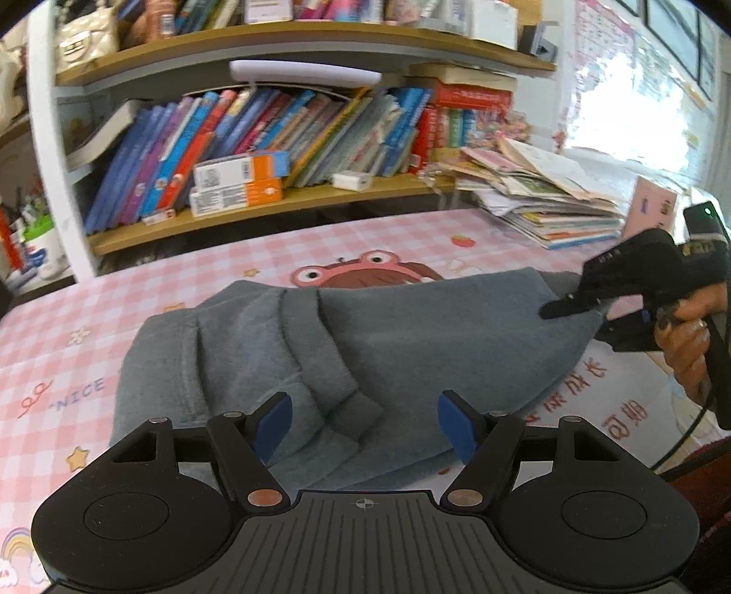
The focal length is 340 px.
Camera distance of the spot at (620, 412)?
Roughly 23.5 centimeters.

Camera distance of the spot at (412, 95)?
Roughly 54.2 centimeters.

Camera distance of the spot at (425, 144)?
Roughly 59.8 centimeters.

